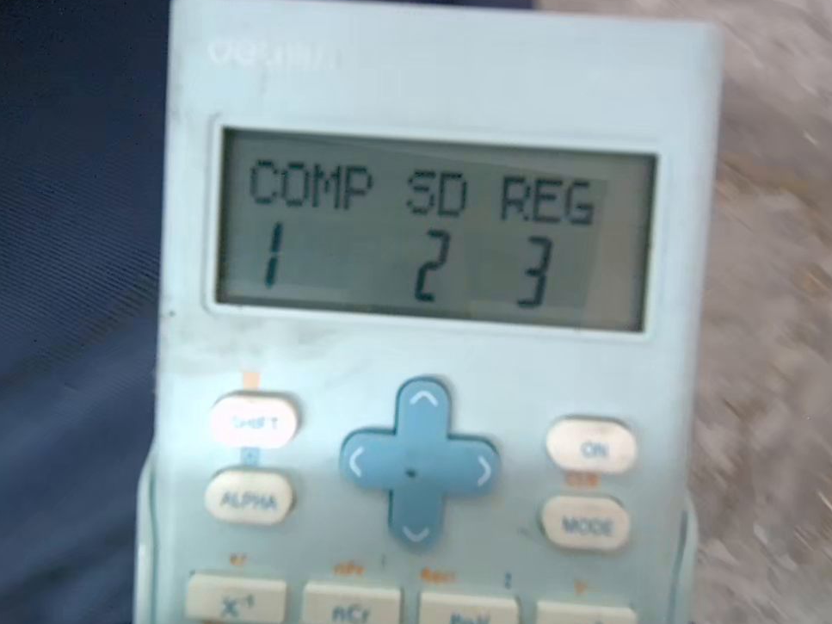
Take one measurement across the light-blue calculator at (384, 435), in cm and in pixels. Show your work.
Real span ≈ 7.4 cm
Edges: (156, 423), (690, 452)
Apparent span = √((690 − 156)² + (452 − 423)²) = 535 px
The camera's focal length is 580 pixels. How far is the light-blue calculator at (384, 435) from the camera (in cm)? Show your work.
Distance = focal length × real span ÷ apparent span = 580 × 7.4 ÷ 535 = 8.0 cm
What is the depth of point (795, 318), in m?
0.191
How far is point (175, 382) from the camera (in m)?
0.080
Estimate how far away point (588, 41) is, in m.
0.076
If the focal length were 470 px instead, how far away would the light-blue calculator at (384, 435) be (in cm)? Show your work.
Distance = focal length × real span ÷ apparent span = 470 × 7.4 ÷ 535 = 6.5 cm
